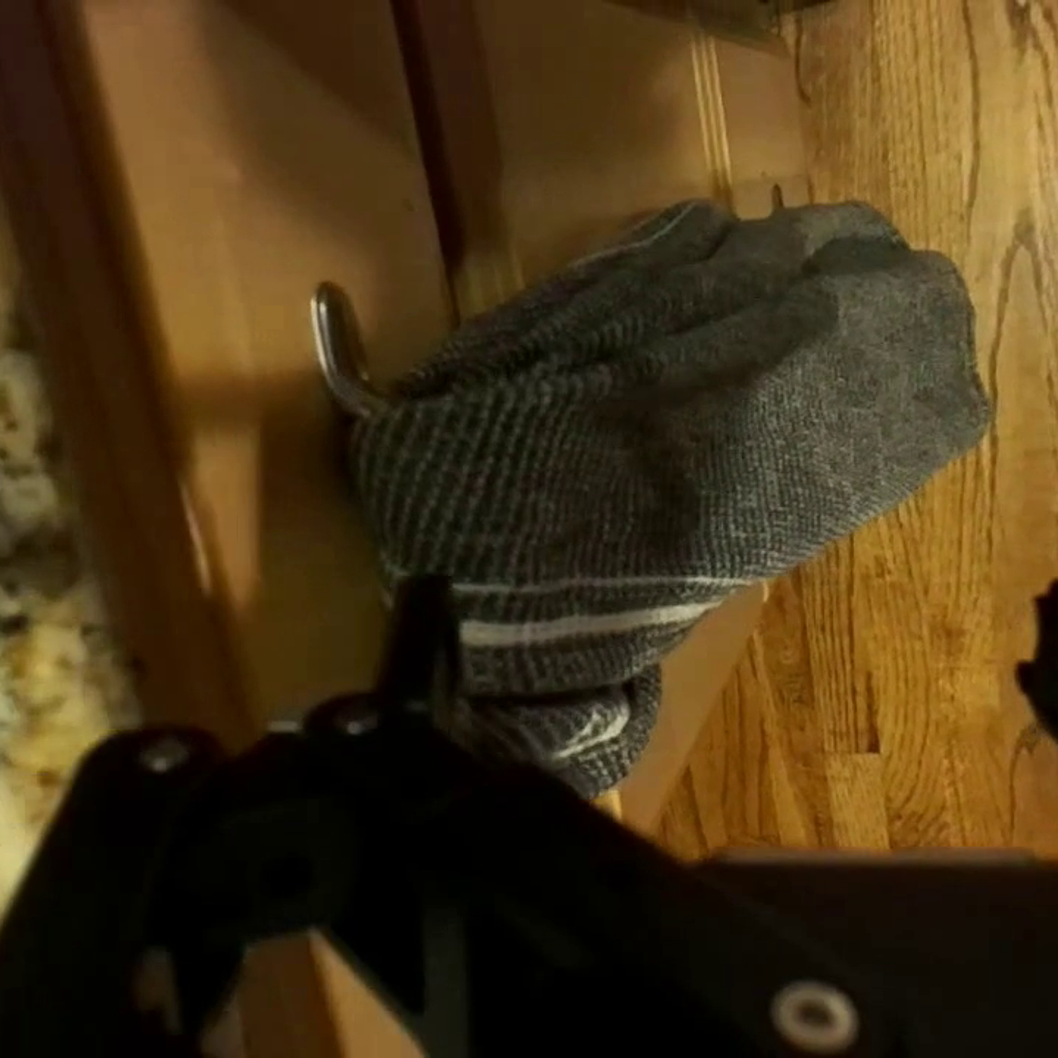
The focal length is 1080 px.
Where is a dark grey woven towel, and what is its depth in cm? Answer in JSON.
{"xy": [676, 416], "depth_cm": 28.0}
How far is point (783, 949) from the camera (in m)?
0.07
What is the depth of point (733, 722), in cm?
109.9
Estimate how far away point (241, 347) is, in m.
0.20
